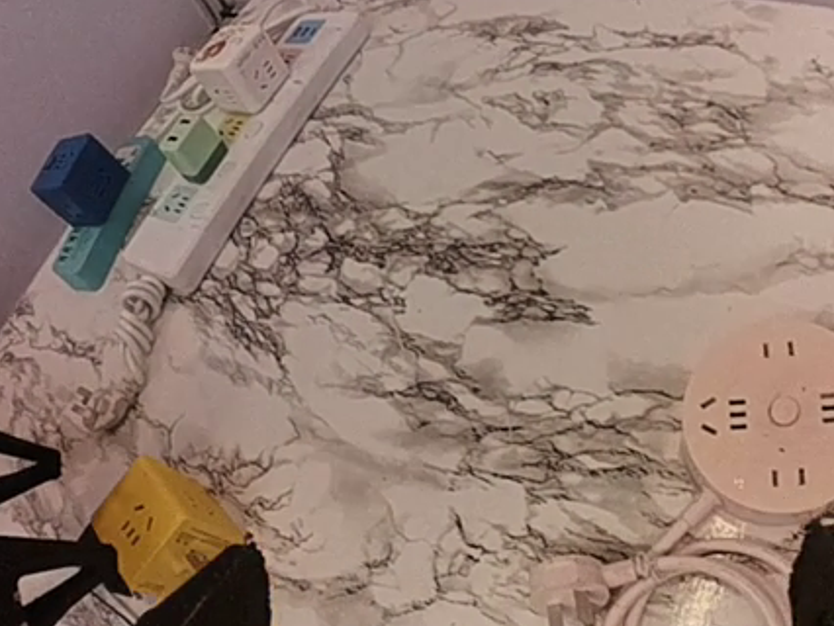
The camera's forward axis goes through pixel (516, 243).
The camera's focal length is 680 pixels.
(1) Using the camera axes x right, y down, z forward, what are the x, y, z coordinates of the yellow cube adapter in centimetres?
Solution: (-18.9, 15.2, 30.8)
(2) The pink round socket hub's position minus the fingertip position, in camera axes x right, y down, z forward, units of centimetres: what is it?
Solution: (12.5, 2.7, 20.6)
